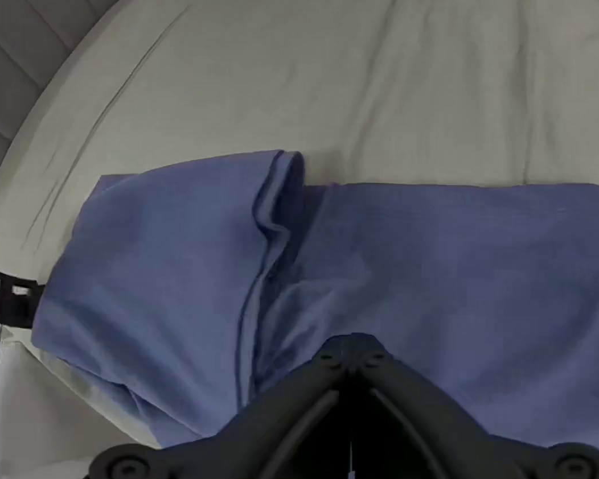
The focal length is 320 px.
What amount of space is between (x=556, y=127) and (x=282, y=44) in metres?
0.26

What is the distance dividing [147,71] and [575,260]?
0.49 metres

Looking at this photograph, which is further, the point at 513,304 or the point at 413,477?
the point at 513,304

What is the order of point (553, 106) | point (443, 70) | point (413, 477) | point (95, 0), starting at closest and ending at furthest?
point (413, 477) < point (553, 106) < point (443, 70) < point (95, 0)

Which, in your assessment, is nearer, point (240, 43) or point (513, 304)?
point (513, 304)

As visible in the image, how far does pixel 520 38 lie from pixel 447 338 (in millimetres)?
245

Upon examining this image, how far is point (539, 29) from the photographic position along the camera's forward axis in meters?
0.18

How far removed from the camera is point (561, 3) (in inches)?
7.30

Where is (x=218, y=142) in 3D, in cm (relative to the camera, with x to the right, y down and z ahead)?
(-6.9, -7.9, 25.7)

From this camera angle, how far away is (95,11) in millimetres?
710

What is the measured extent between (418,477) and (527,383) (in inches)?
4.18

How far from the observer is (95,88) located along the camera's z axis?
433mm

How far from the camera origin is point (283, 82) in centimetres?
25.8

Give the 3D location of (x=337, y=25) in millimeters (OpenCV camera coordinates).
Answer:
(31, -205, 265)

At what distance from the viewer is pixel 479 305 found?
142 mm

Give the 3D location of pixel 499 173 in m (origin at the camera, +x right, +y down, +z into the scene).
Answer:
(0.118, -0.037, 0.164)

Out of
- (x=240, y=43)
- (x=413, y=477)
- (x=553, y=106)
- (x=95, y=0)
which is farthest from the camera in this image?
(x=95, y=0)

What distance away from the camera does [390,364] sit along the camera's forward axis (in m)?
0.08

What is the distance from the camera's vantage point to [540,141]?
159 mm

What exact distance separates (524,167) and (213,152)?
229 mm

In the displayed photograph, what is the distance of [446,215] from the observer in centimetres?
16.5

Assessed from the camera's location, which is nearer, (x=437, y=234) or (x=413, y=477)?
(x=413, y=477)

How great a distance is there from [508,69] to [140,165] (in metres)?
0.33
